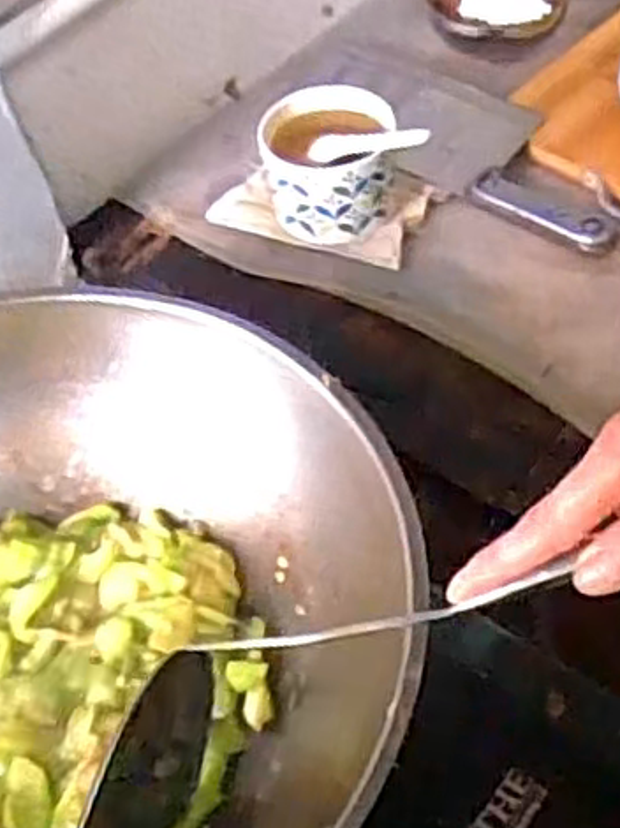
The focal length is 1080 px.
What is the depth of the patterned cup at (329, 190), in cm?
72.6
